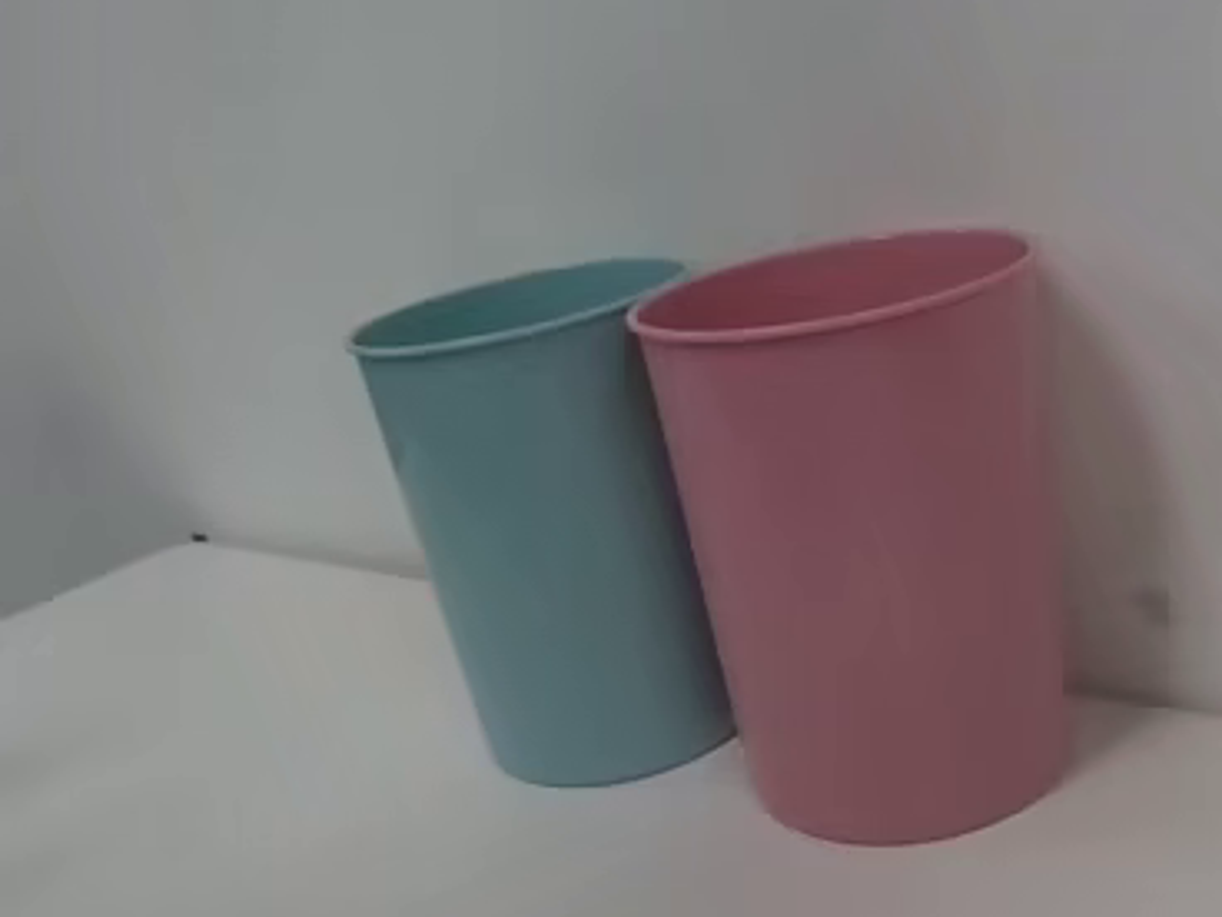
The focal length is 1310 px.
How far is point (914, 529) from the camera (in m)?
0.487
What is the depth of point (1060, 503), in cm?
59.8
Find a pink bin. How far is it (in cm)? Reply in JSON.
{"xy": [865, 486], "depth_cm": 47.8}
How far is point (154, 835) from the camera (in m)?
0.659
